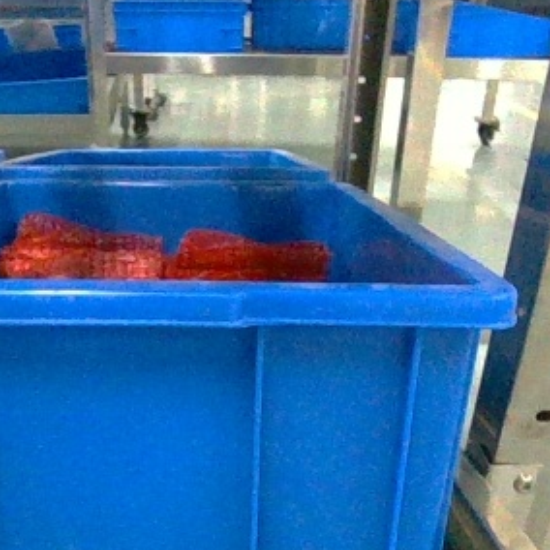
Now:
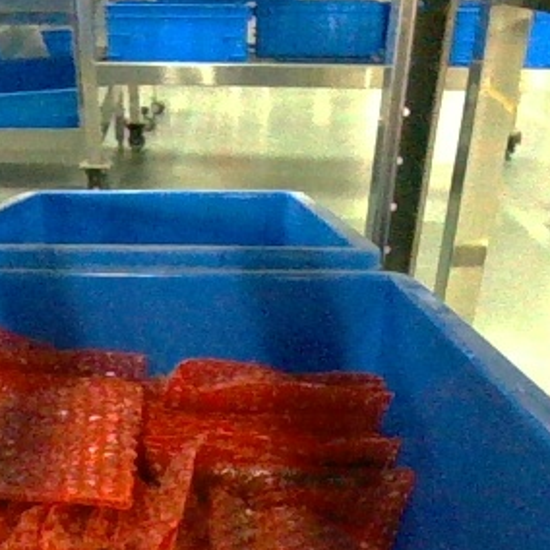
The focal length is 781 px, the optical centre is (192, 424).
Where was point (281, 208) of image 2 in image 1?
[266, 159]
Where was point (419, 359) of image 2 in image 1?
[347, 226]
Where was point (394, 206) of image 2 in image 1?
[353, 153]
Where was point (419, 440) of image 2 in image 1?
[346, 277]
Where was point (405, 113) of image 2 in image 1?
[360, 78]
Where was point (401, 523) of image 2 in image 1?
hidden
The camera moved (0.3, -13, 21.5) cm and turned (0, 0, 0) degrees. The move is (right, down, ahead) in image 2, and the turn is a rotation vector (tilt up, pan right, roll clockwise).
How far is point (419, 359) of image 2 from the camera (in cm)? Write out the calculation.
In image 1: (347, 226)
Lens distortion: small
Without the rotation = (347, 226) rotated by (0, 0, 0) degrees = (347, 226)
Shift in y = 226 − 359 = -133 px
Pixels from centre = 226 − 424 = -198 px
Depth = (focal length × move down − pixels from centre × move ahead) / shift = (781 × (-13) − (-198) × 21.5) / (-133) = (-10153 − (-4257)) / (-133) = -5896 / (-133) = 44.3 cm
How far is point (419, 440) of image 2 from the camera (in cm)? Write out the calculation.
In image 1: (346, 277)
Lens distortion: small
Without the rotation = (346, 277) rotated by (0, 0, 0) degrees = (346, 277)
Shift in y = 277 − 440 = -163 px
Pixels from centre = 277 − 424 = -147 px
Depth = (focal length × move down − pixels from centre × move ahead) / shift = (781 × (-13) − (-147) × 21.5) / (-163) = (-10153 − (-3160.5)) / (-163) = -6992.5 / (-163) = 42.9 cm
